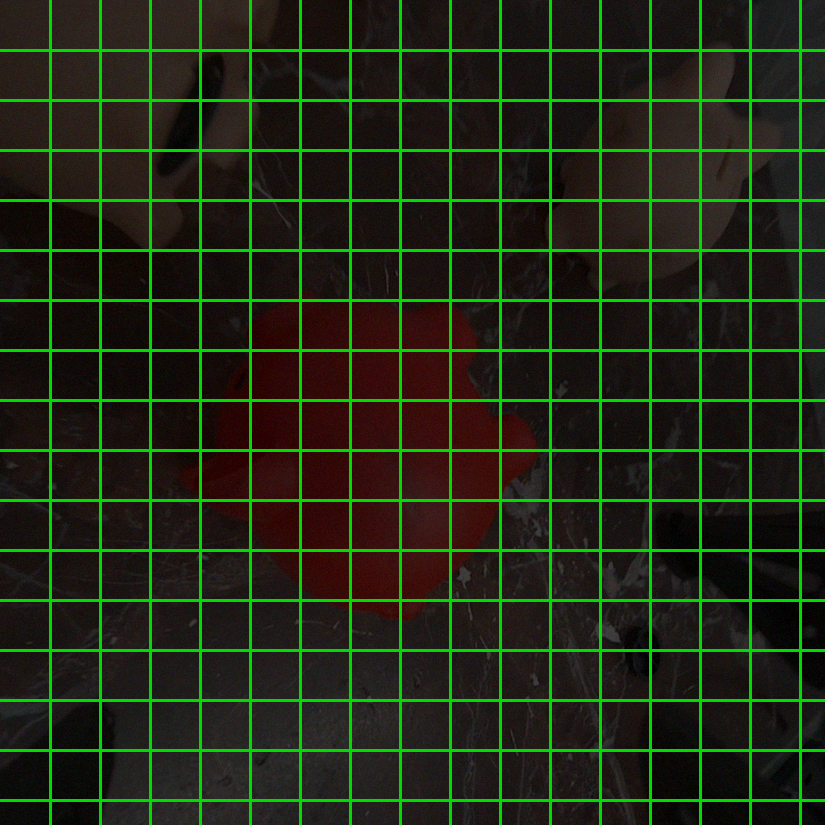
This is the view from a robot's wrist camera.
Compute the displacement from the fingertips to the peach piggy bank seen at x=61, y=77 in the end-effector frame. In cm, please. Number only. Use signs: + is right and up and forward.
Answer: [-8.6, +10.4, +11.0]
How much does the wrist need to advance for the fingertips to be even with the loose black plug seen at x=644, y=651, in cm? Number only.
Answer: 20.4
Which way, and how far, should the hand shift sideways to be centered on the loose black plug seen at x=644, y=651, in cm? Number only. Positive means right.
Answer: +19.2
